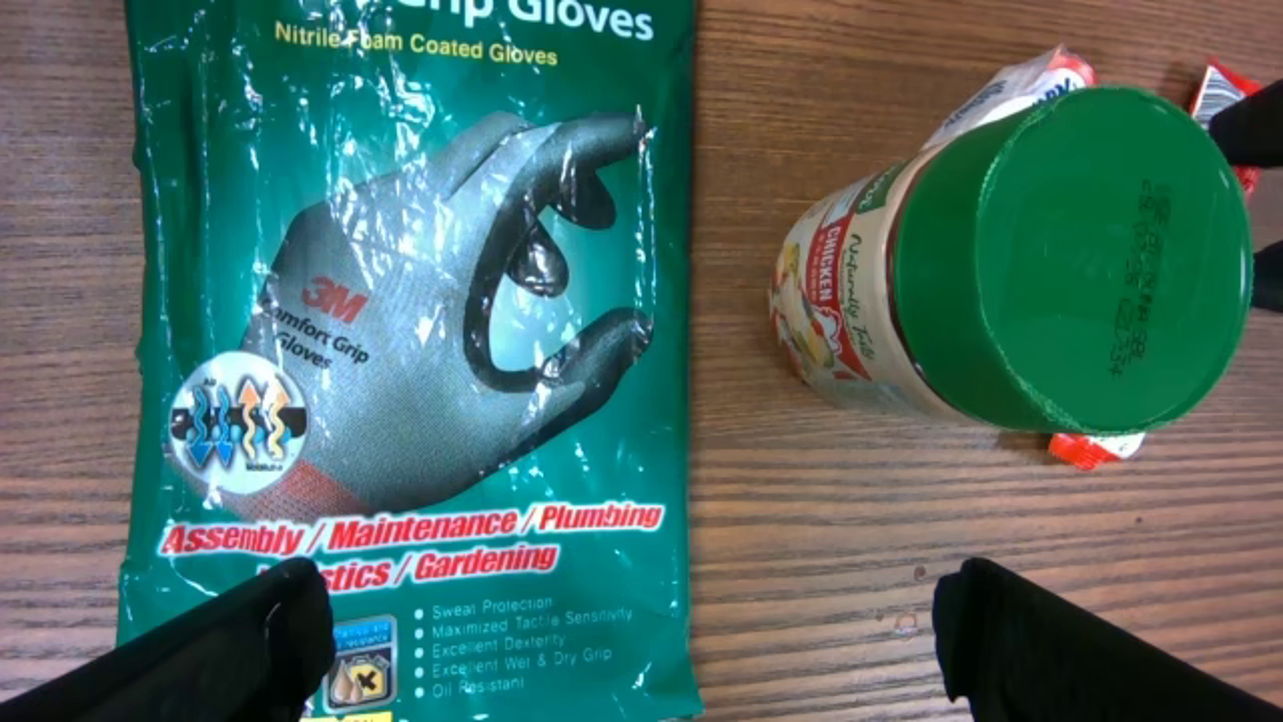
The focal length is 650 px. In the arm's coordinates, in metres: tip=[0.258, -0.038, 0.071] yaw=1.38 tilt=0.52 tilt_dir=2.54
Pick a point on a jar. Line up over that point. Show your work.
Jar: pixel (1013, 281)
Spot straight below the gripper: (575, 499)
Offset right in the picture ≈ 0.070 m
Offset up in the picture ≈ 0.049 m
Picture right, in the arm's axes = (cos(yaw), sin(yaw)) = (cos(1.38), sin(1.38)) = (0.190, 0.982)
Picture up, in the arm's axes = (-sin(yaw), cos(yaw)) = (-0.982, 0.190)
Move = offset right * picture right + offset up * picture up = 0.070 * (0.190, 0.982) + 0.049 * (-0.982, 0.190) = (-0.035, 0.078) m
New position = tip + move = (0.258, -0.038) + (-0.035, 0.078) = (0.223, 0.040) m
Distance to move = sqrt((-0.035)^2 + 0.078^2) = 0.085 m
Lined up before moving (within 0.02 m)? 0.085 >= 0.02, so no
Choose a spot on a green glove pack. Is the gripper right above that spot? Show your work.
Green glove pack: pixel (415, 153)
Spot straight below the gripper: (575, 499)
Offset right in the picture ≈ -0.040 m
Offset up in the picture ≈ 0.084 m
Picture right, in the arm's axes = (cos(yaw), sin(yaw)) = (cos(1.38), sin(1.38)) = (0.190, 0.982)
Picture up, in the arm's axes = (-sin(yaw), cos(yaw)) = (-0.982, 0.190)
Move = offset right * picture right + offset up * picture up = -0.040 * (0.190, 0.982) + 0.084 * (-0.982, 0.190) = (-0.090, -0.023) m
New position = tip + move = (0.258, -0.038) + (-0.090, -0.023) = (0.168, -0.061) m
Distance to move = sqrt((-0.090)^2 + (-0.023)^2) = 0.093 m
Lined up (within 0.02 m)? 0.093 >= 0.02, so no
